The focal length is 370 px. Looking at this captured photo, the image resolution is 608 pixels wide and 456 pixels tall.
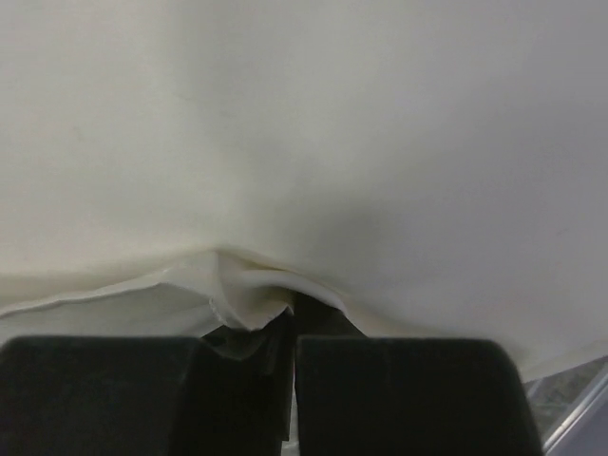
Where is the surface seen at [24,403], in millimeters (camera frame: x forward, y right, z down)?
(31, -24, 15)

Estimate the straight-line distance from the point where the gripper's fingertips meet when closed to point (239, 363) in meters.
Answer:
0.108

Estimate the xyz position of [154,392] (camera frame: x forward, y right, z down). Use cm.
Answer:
(3.1, -1.3, 1.4)

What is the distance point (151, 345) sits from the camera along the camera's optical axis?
1.33 inches

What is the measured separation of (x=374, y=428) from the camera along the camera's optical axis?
0.096ft

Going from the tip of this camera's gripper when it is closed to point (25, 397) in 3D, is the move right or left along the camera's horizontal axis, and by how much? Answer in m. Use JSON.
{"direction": "left", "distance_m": 0.019}

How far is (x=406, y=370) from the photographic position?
0.105ft

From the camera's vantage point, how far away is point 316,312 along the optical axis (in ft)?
0.315

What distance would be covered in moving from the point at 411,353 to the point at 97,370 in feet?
0.091

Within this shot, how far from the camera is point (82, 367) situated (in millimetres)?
32

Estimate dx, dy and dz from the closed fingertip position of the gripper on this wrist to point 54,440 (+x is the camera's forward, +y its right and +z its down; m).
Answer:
(-0.121, -0.015, -0.002)

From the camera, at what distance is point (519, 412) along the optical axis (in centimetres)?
3.0

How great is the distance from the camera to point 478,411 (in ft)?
0.098

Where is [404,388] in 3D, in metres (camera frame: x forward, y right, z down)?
(0.031, 0.008, 0.014)

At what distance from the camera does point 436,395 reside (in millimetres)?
31

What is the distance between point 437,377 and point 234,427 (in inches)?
1.19

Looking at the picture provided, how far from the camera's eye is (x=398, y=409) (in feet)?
0.099
